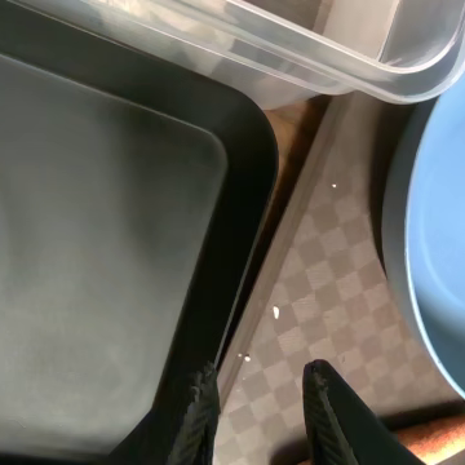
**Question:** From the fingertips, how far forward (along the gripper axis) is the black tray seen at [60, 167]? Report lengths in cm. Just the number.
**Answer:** 9.1

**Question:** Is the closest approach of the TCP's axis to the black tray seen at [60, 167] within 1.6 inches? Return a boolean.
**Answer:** false

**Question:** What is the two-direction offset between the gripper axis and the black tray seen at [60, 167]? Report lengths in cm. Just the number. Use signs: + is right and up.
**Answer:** [-7.8, 2.2]

